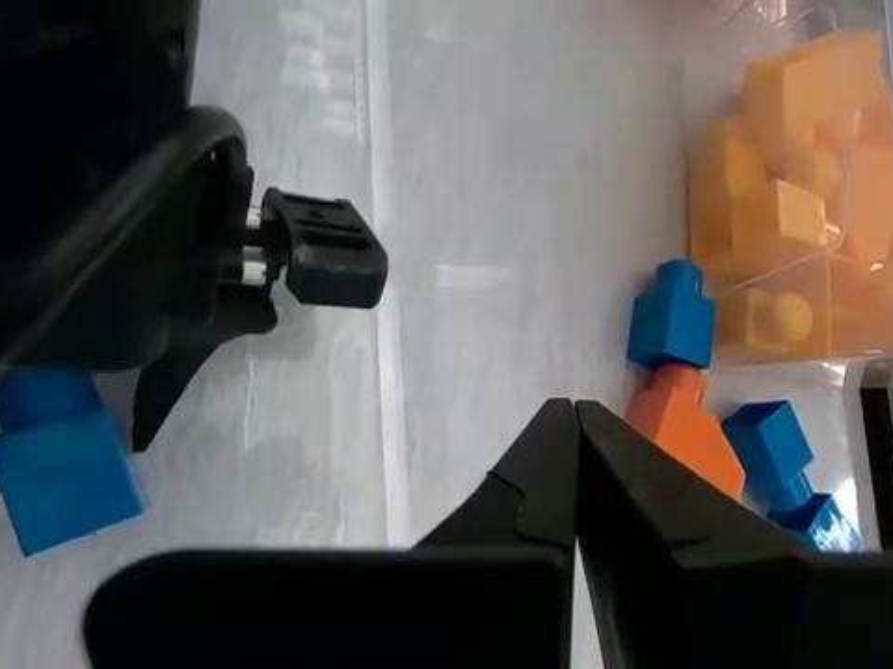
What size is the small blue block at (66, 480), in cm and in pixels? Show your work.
Real span ≈ 3.5 cm
Endpoints: (48, 426), (84, 533)
Apparent span = √((84 − 48)² + (533 − 426)²) = 113 px
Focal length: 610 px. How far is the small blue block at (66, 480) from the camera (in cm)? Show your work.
Distance from the camera = focal length × real span ÷ apparent span = 610 × 3.5 ÷ 113 = 18.9 cm
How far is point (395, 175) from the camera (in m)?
0.290
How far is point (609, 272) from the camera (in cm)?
33.9
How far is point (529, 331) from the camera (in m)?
0.308
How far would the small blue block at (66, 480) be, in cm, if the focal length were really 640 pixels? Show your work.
Distance from the camera = focal length × real span ÷ apparent span = 640 × 3.5 ÷ 113 = 19.8 cm
